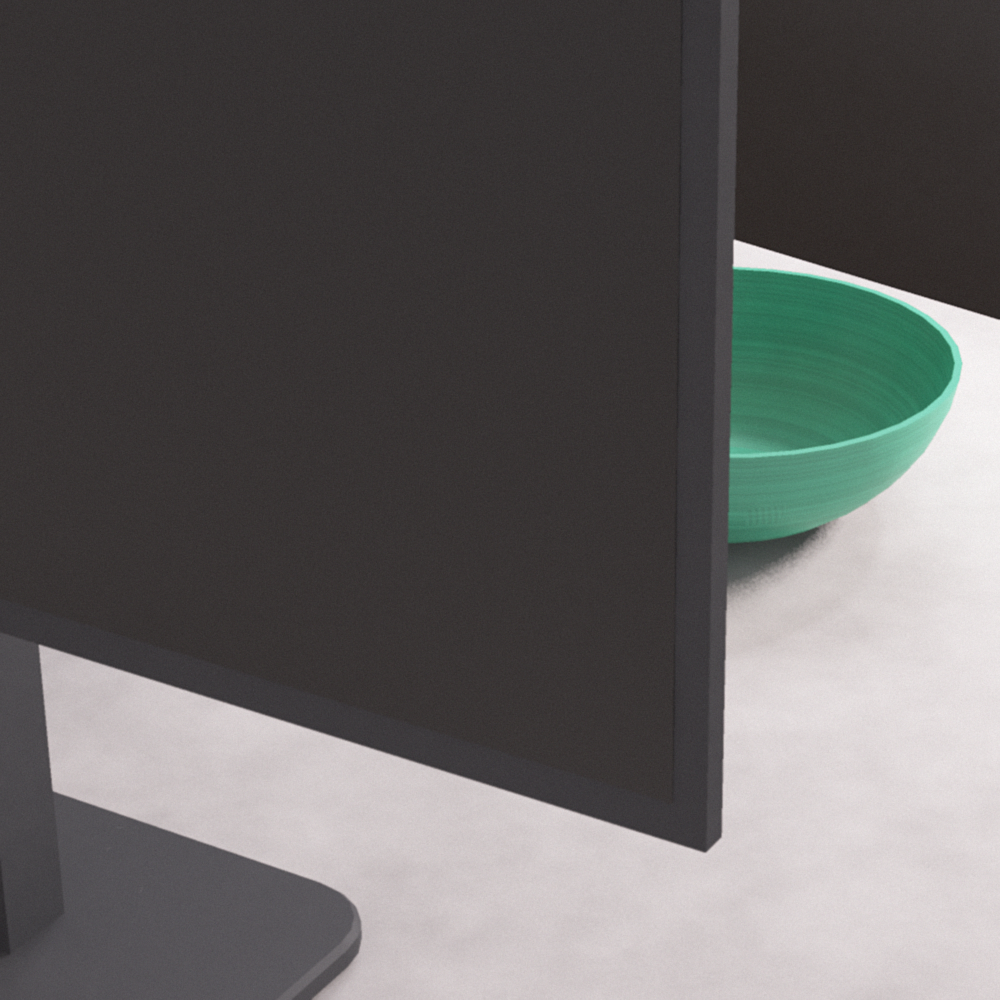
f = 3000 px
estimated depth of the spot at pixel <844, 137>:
162.1 cm
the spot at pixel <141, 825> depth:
94.4 cm
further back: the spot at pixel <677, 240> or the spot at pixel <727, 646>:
the spot at pixel <727, 646>
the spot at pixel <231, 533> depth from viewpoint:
75.2 cm
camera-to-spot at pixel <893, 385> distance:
118.4 cm
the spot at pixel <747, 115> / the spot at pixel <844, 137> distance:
6.7 cm
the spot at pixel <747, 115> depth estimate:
166.3 cm
